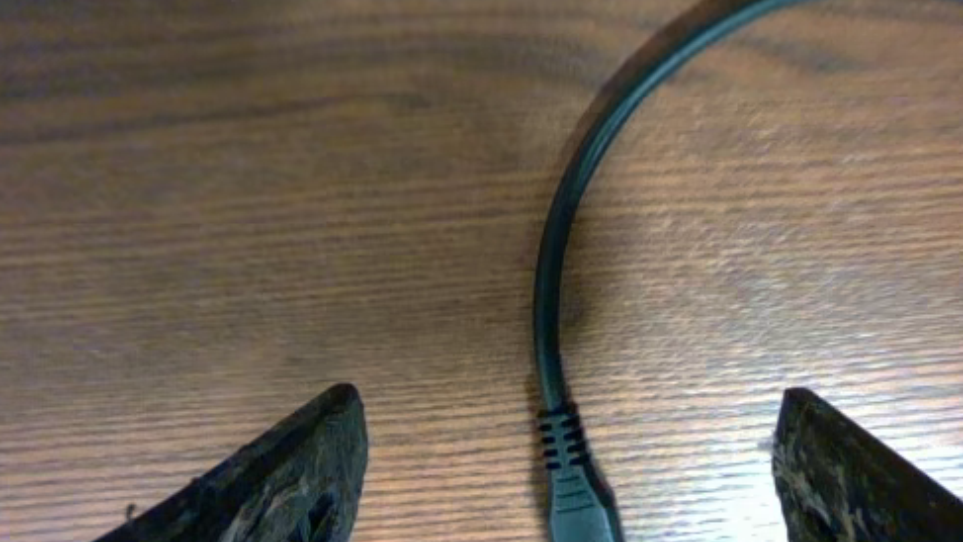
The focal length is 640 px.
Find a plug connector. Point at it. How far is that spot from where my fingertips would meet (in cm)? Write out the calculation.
Where the fingertips would meet: at (572, 433), depth ≈ 9.5 cm
Plug connector: at (576, 513), depth ≈ 13.5 cm
Forward = object depth - fingertip depth = 13.5 - 9.5 = 4.0 cm
Right of the fingertips ≈ 0.1 cm
Down from the fingertips ≈ 3.2 cm
Straight-line distance = √(forward² + right² + down²) = √(4.0² + 0.1² + 3.2²) = 5.1 cm
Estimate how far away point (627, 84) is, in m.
0.147
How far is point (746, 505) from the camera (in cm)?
14.0
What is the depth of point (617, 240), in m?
0.145
